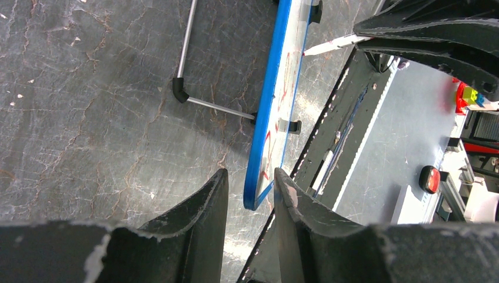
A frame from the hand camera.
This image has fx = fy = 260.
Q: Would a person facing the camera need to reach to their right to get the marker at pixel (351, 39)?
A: no
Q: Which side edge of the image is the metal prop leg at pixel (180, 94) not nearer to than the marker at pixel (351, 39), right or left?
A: right
